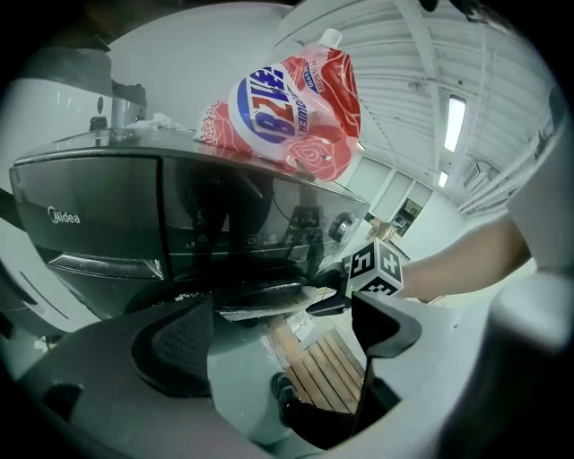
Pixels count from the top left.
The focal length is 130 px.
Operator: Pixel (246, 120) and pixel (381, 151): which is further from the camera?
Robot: Pixel (381, 151)
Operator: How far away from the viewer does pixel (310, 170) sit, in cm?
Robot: 13.3 cm
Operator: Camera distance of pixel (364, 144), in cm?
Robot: 390.1 cm
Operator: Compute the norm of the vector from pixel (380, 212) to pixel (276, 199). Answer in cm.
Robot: 566.2 cm
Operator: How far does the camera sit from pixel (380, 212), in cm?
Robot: 443.7 cm
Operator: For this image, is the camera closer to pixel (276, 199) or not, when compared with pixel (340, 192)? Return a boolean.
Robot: True
